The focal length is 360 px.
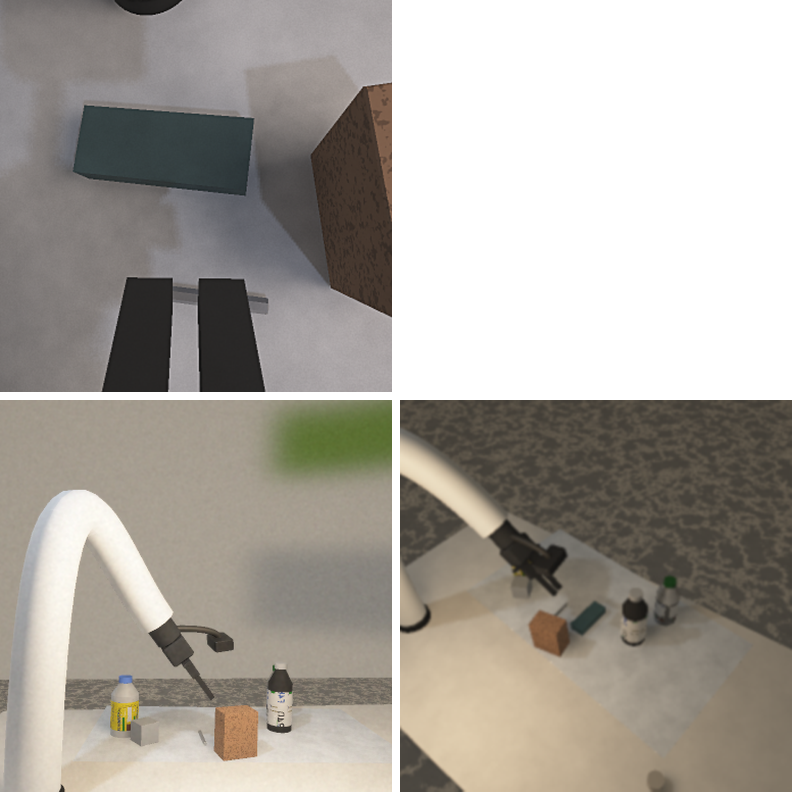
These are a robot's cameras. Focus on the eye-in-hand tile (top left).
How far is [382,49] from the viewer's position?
20.5 centimetres

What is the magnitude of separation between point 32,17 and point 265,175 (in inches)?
7.35

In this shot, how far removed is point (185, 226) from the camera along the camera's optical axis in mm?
206

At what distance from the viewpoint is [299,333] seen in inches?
7.50

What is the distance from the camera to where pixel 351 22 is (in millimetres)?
210

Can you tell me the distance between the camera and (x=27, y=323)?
20.9 centimetres

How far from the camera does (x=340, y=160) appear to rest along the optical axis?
0.15 m

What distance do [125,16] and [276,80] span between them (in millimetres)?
106

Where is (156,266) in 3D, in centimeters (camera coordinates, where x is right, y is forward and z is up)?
(-2.3, 20.5, -4.0)

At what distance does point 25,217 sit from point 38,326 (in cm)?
6.5

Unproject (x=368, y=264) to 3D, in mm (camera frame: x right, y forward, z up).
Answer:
(62, 129, -24)

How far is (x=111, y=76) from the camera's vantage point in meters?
0.22

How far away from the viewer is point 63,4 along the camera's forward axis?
0.773 feet

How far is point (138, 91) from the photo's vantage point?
22.1 centimetres

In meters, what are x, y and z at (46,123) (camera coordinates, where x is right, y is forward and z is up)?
(-0.095, 0.225, 0.046)
